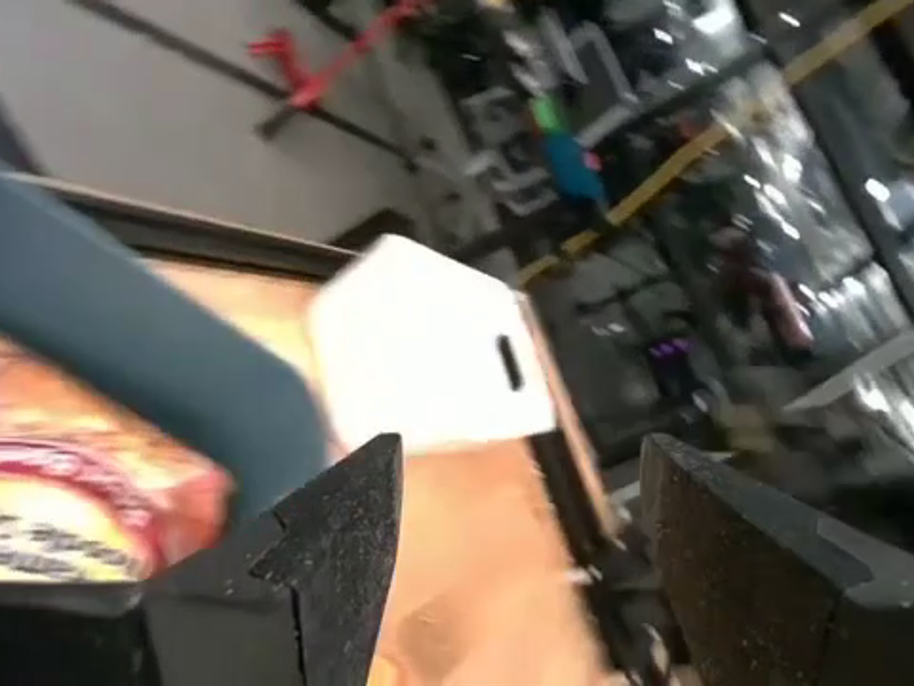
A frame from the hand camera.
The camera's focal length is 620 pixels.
### how far is the white bin near (429,363) off the gripper centerline, left or right? No need to be exact.
0.03 metres left

### What's the approach-axis offset to the white bin near (429,363) from the fingertips? No need to be exact.
0.26 metres

